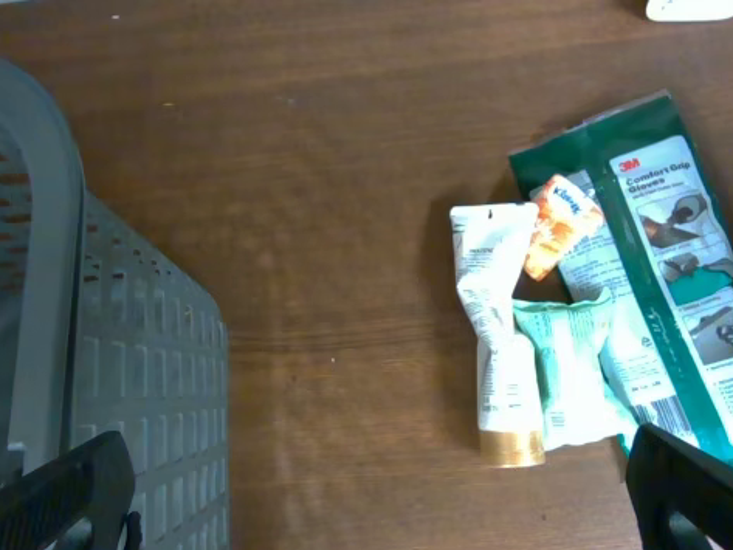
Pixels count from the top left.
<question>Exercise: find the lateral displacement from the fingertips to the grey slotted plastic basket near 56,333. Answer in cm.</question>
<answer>left: 10.7</answer>
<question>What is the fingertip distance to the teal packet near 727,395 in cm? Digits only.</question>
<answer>39.9</answer>
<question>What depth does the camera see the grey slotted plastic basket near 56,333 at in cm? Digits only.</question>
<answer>16.5</answer>
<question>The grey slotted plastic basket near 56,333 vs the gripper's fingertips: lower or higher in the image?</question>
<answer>higher</answer>
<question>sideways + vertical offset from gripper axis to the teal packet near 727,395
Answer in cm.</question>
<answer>right: 26.7 / down: 17.8</answer>
